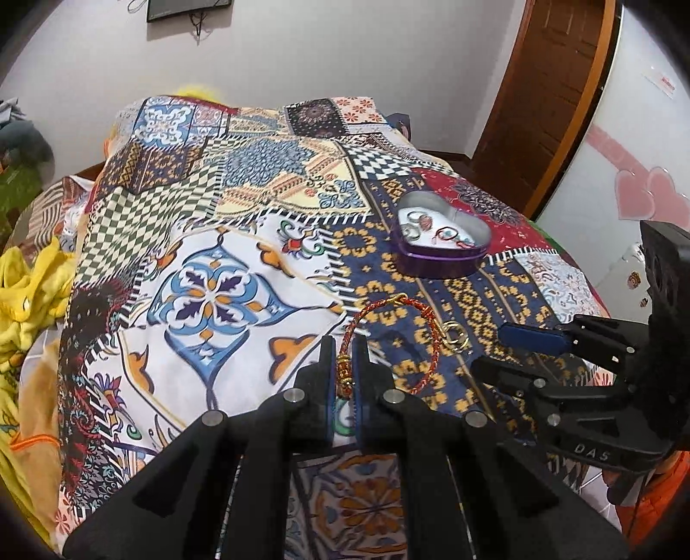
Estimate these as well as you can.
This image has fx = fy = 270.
<question>distance from camera to pixel [374, 451]? Report lengths in centimetres. Use a full sentence.</question>
<answer>In camera coordinates, pixel [374, 451] has a depth of 7 cm.</answer>
<question>How far apart, point to point, are pixel [250, 396] and pixel [331, 410]? Report lengths in centimetres. Use a full sentence.</question>
<answer>Pixel [250, 396] and pixel [331, 410] are 6 cm apart.</answer>
<question>For pixel [516, 204] and pixel [331, 410], whose distance to the camera is larger? Use a full sentence.</question>
<answer>Of pixel [516, 204] and pixel [331, 410], the camera is farther from pixel [516, 204].</answer>
<question>In this picture, how far from the camera is pixel [250, 396]? Report lengths in centimetres. Use a full sentence.</question>
<answer>In camera coordinates, pixel [250, 396] has a depth of 11 cm.</answer>
